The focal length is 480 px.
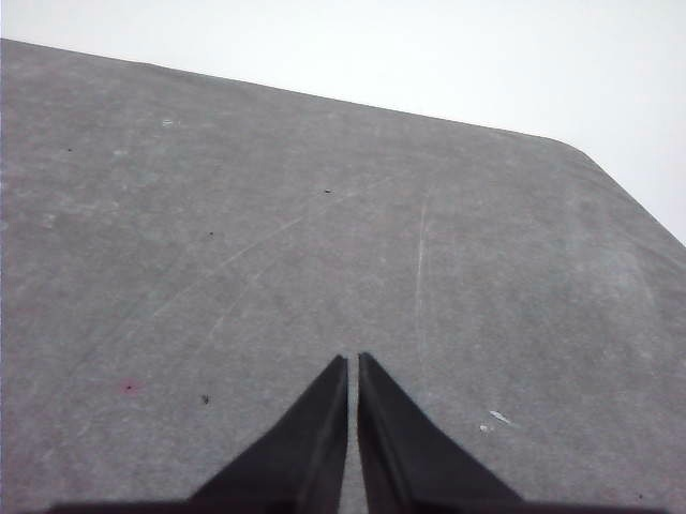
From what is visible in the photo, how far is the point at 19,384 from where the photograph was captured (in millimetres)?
228

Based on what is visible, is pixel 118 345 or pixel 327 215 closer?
pixel 118 345

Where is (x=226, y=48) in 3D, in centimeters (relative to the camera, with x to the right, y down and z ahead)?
(-16.6, -27.4, 64.5)

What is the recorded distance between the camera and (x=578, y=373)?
310mm

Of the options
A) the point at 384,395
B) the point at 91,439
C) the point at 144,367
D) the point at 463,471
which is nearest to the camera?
the point at 463,471

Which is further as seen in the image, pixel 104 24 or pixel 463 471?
pixel 104 24

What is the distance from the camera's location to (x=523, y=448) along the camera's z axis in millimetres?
253

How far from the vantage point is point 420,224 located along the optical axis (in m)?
0.434

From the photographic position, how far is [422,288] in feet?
1.159

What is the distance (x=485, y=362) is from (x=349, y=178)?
0.247 metres

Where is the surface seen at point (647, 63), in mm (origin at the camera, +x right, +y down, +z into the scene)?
(406, -264, 667)

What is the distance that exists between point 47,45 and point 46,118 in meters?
0.250

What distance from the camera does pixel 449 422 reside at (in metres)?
0.259

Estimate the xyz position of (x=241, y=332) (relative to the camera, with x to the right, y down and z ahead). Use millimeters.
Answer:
(-65, 45, 283)

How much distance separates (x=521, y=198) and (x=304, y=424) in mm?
485

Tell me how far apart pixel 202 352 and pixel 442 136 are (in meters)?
0.483

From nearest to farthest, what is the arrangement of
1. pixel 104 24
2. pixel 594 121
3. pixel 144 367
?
pixel 144 367 → pixel 104 24 → pixel 594 121

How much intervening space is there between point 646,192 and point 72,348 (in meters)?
0.813

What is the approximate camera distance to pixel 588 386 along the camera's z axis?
30.2cm

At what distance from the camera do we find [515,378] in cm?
29.5

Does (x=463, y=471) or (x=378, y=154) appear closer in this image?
(x=463, y=471)

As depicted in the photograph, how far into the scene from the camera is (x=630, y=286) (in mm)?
413
